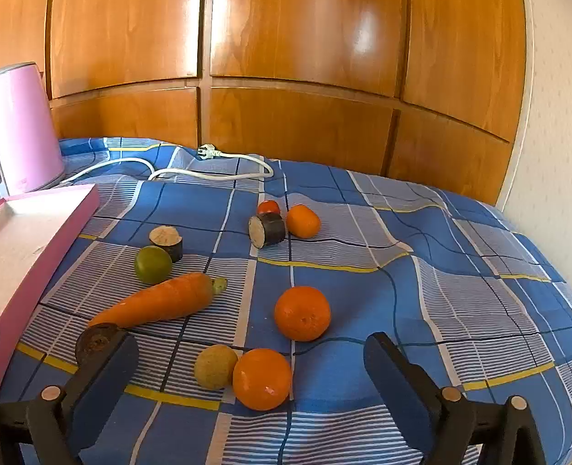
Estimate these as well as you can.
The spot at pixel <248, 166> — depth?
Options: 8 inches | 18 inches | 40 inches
18 inches
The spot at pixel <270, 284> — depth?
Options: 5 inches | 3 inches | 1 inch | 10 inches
10 inches
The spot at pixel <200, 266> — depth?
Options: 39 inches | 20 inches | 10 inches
10 inches
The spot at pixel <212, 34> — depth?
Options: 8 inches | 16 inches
16 inches
